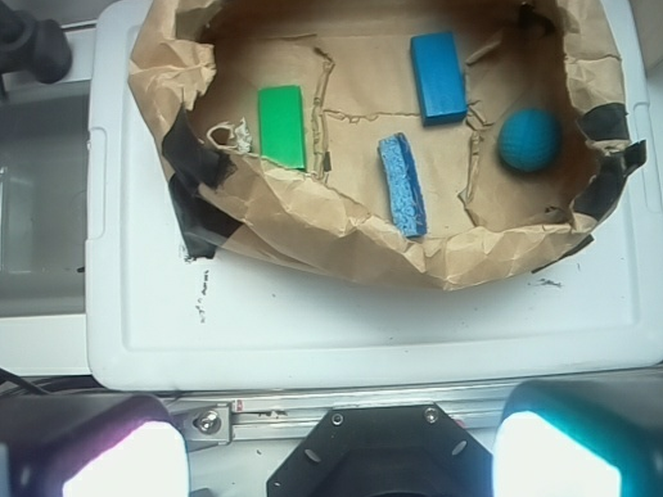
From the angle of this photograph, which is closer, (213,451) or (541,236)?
(541,236)

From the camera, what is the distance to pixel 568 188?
263 mm

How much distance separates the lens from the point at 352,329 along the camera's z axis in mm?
283

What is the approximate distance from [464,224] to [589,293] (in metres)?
0.10

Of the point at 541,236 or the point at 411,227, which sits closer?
the point at 541,236

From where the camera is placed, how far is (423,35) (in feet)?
0.96

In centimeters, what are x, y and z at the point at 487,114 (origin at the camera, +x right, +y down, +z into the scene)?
(11.0, -9.4, 29.9)

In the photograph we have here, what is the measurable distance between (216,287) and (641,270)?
295 mm

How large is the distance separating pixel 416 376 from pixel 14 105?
366 millimetres

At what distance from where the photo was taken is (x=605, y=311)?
281 millimetres

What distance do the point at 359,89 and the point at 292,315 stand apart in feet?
0.55

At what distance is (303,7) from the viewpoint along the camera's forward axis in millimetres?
306

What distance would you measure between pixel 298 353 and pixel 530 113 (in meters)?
0.22

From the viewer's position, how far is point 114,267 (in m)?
0.29

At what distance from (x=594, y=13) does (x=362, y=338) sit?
0.23 meters

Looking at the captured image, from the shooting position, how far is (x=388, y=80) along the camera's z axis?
1.004 ft

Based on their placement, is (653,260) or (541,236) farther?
(653,260)

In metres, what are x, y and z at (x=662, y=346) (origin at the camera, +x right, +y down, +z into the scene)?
(0.229, 0.067, 0.276)

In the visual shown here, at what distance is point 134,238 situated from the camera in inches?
11.59

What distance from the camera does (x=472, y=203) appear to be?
29.2cm

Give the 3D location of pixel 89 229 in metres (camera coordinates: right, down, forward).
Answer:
(-0.171, -0.014, 0.293)
